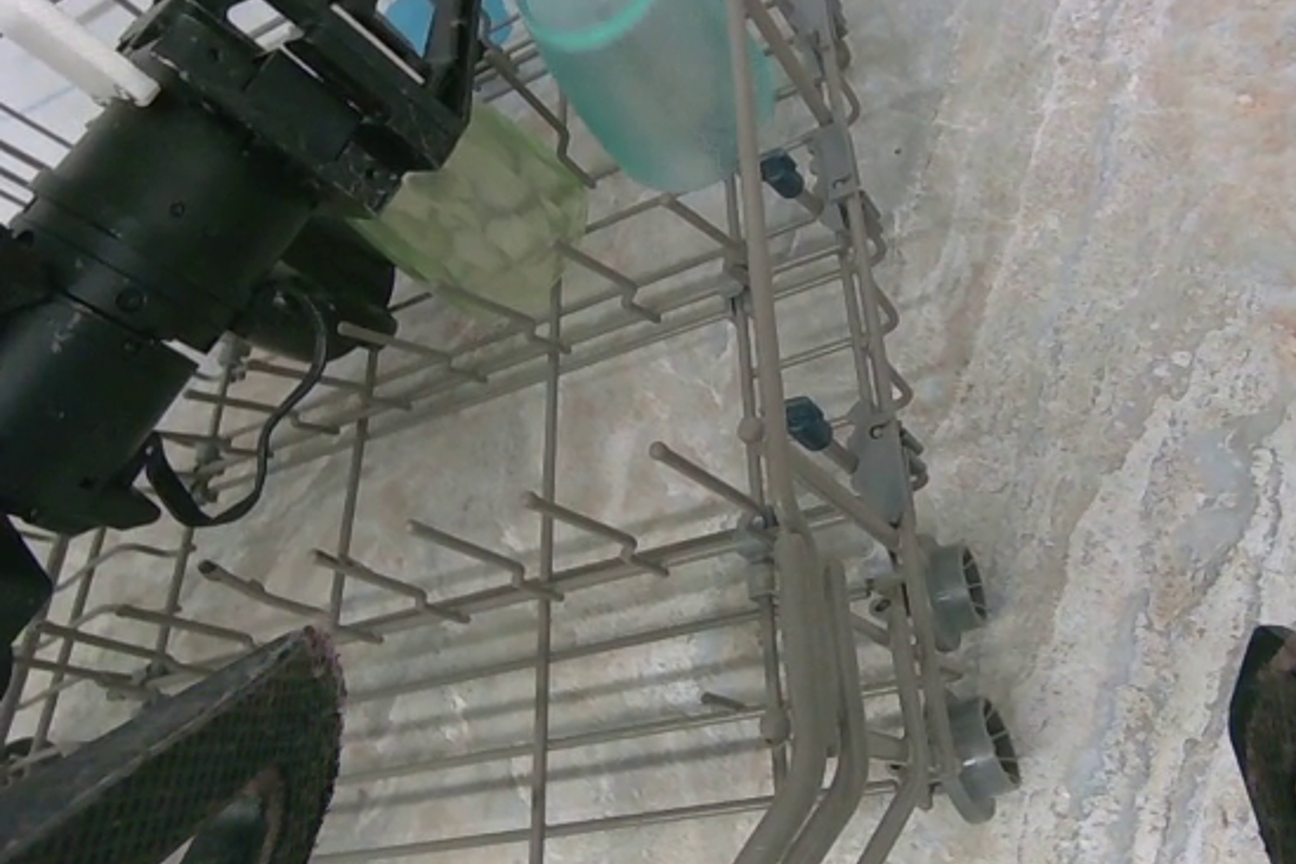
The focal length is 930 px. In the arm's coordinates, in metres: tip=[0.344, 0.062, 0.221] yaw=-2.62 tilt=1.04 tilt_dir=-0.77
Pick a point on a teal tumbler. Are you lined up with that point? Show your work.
Teal tumbler: pixel (622, 12)
Spot straight below the gripper: (1107, 803)
Offset right in the picture ≈ -0.093 m
Offset up in the picture ≈ 0.229 m
Picture right, in the arm's axes = (cos(yaw), sin(yaw)) = (cos(-2.62), sin(-2.62)) = (-0.867, -0.498)
Picture up, in the arm's axes = (-sin(yaw), cos(yaw)) = (0.498, -0.867)
Move = offset right × picture right + offset up × picture up = -0.093 × (-0.867, -0.498) + 0.229 × (0.498, -0.867) = (0.195, -0.152) m
Target = tip + move = (0.344, 0.062) + (0.195, -0.152) = (0.539, -0.090) m
Distance to move = √(0.195² + (-0.152)²) = 0.247 m
Lined up (within 0.02 m)? 0.247 ≥ 0.02, so no
